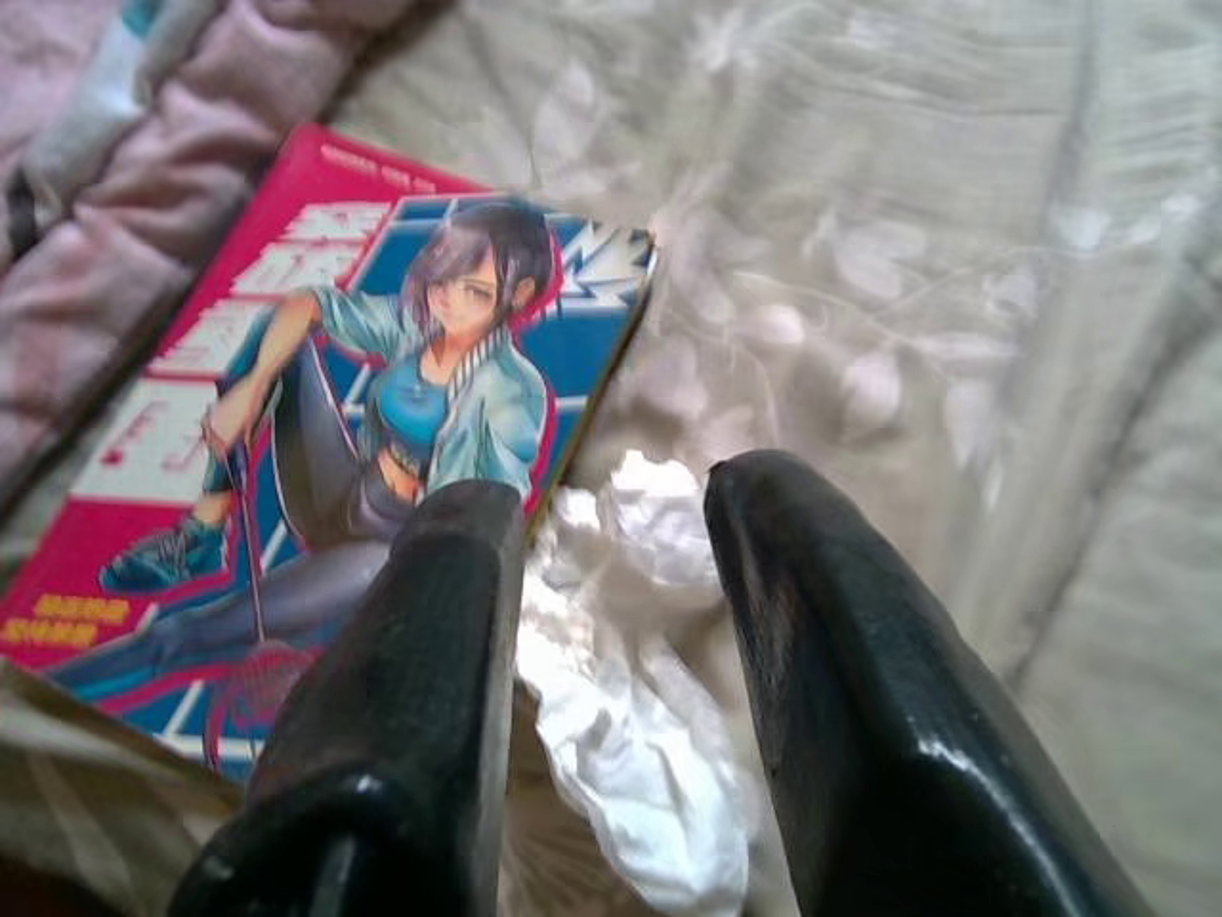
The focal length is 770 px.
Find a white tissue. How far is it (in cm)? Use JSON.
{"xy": [634, 736], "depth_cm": 19.8}
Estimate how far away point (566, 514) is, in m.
0.237
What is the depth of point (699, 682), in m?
0.221
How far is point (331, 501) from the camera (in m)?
0.245
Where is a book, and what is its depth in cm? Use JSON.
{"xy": [401, 329], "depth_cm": 26.2}
